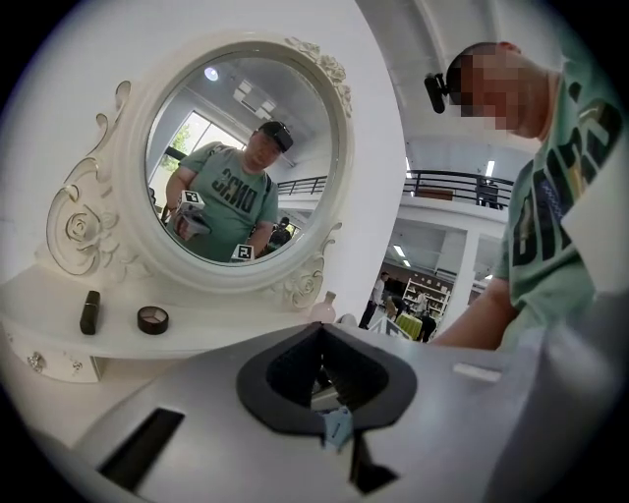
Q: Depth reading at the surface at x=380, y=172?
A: Depth: 674 mm.
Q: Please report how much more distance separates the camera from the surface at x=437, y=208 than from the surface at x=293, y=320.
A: 1947 mm farther.
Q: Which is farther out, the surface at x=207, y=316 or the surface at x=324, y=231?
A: The surface at x=324, y=231 is more distant.
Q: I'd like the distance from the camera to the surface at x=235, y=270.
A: Somewhere near 291 mm.
